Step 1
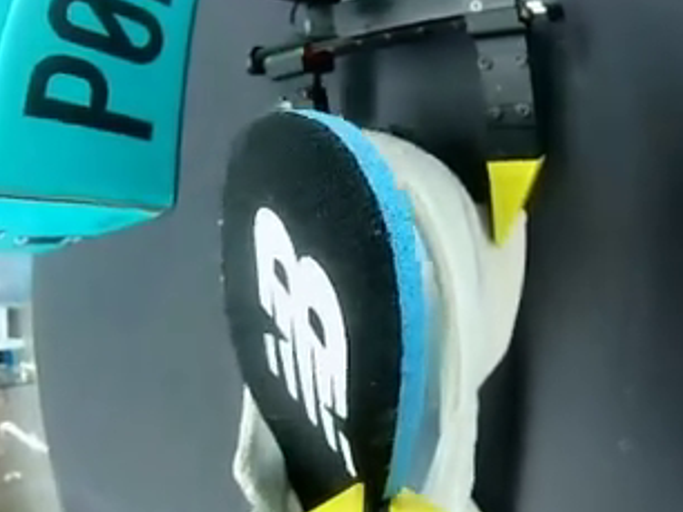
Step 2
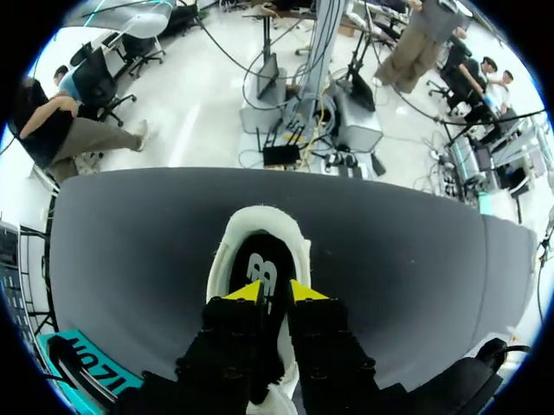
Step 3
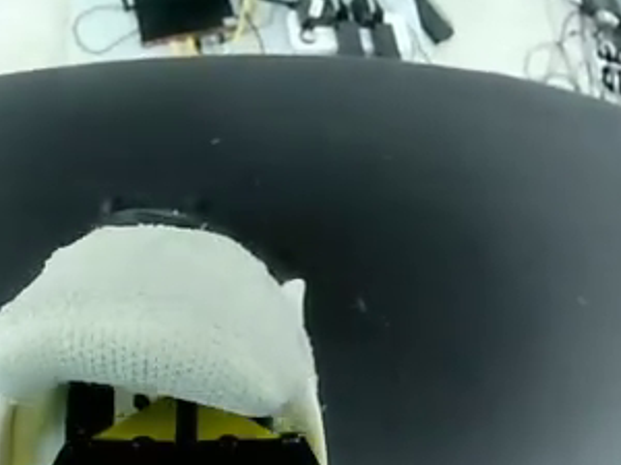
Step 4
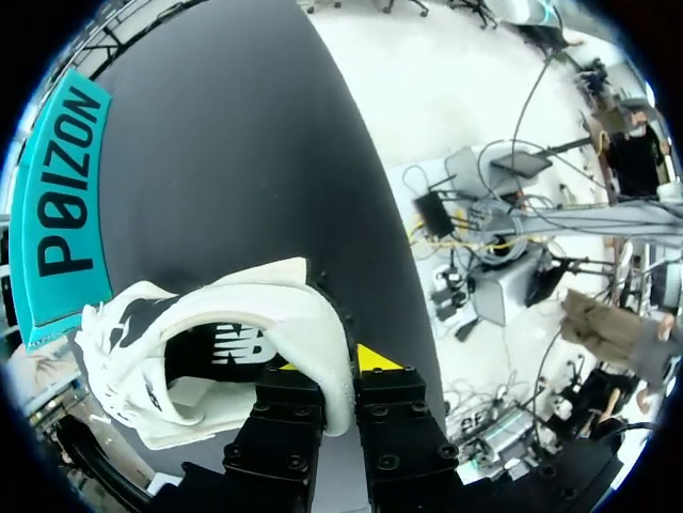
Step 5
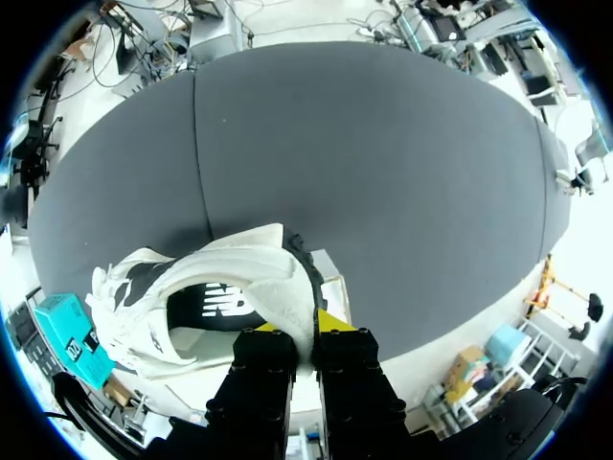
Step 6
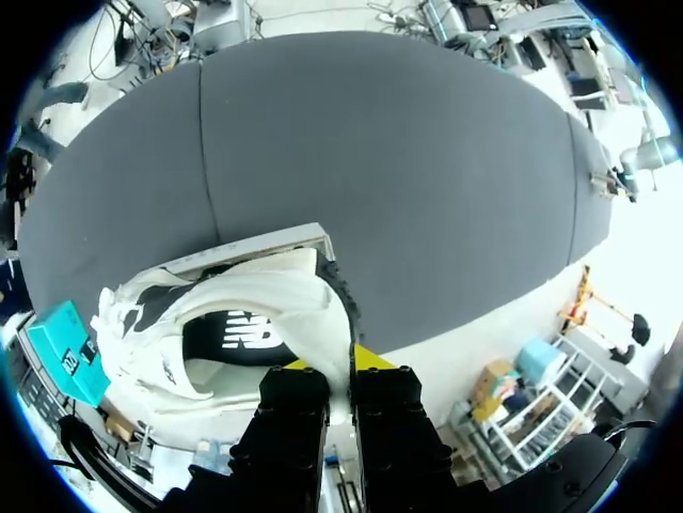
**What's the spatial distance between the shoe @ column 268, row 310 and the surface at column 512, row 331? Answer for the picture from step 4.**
About 160.6 cm apart.

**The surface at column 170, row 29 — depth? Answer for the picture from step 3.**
Its depth is about 78.0 cm.

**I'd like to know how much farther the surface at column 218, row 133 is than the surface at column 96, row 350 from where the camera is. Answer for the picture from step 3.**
10.3 cm behind.

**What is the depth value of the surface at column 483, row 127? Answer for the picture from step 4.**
Roughly 103.9 cm from the viewpoint.

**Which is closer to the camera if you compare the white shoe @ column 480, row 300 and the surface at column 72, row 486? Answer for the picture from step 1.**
That would be the white shoe @ column 480, row 300.

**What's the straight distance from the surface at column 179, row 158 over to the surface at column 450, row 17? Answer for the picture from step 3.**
118.6 cm or so.

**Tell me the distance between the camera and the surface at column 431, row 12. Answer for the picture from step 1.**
It's 16.1 cm away.

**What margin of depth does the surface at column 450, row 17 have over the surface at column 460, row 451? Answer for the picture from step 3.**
Roughly 90.5 cm.

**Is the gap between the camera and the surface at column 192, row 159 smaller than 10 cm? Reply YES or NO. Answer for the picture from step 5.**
NO

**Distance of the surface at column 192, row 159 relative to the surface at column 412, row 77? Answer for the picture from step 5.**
I'd say 42.3 cm.

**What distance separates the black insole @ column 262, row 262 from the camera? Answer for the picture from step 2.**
Estimated at 15.3 cm.

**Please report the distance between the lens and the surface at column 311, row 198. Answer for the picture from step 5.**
Depth: 29.5 cm.

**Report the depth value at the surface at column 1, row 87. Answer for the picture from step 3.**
It's roughly 14.3 cm from the lens.

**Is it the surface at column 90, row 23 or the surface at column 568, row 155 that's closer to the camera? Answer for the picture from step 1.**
I'd say the surface at column 568, row 155.

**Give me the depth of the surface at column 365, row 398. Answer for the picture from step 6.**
Depth: 7.3 cm.

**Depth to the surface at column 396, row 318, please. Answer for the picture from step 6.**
Looks like 45.8 cm.

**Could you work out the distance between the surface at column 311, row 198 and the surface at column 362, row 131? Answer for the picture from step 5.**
13.6 cm or so.

